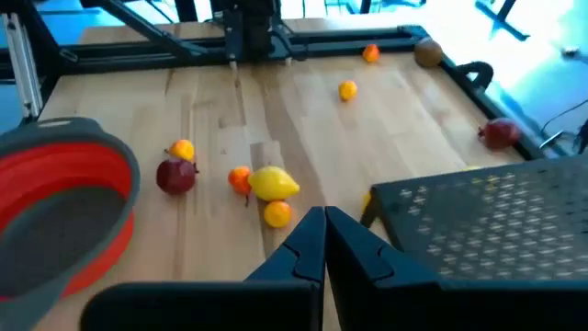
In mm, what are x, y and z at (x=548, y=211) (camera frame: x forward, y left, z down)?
(226, -190, 35)

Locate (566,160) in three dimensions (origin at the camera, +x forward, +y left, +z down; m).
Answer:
(0.261, -0.235, -0.005)

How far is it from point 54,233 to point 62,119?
131mm

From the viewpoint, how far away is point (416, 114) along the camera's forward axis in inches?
19.82

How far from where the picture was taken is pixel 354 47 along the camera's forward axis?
0.608 metres

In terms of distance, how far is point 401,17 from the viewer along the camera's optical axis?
726 millimetres

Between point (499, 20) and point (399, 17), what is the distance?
2930 mm

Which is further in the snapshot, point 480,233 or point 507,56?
point 507,56

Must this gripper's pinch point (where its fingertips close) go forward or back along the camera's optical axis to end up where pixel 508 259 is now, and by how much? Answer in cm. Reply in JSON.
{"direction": "forward", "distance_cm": 9.1}

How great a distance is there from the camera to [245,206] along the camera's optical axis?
372mm

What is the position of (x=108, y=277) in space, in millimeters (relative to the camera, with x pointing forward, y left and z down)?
(309, 203, 117)

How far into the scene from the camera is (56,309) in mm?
288

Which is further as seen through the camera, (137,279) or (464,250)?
(137,279)

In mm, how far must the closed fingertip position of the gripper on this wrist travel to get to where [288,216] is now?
242

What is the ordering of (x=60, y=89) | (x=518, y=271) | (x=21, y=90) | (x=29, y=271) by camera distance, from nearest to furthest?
(x=518, y=271)
(x=29, y=271)
(x=21, y=90)
(x=60, y=89)

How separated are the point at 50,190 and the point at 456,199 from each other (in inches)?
17.18

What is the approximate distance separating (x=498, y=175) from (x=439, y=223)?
79mm

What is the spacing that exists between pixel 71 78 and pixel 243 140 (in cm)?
35.2

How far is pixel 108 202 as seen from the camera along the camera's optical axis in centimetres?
35.3

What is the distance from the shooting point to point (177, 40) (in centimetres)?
53.8

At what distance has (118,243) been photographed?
291 mm

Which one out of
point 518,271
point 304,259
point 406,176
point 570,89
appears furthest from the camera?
point 570,89

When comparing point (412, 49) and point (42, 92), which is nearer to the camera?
point (42, 92)

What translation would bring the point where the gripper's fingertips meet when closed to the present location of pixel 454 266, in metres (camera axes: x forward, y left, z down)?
(0.086, -0.090, 0.048)

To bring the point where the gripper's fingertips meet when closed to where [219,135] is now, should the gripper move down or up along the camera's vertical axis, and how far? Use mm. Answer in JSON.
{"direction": "up", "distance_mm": 65}

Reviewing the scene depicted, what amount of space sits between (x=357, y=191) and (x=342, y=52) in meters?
0.339

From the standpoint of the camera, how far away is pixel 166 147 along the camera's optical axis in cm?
43.0
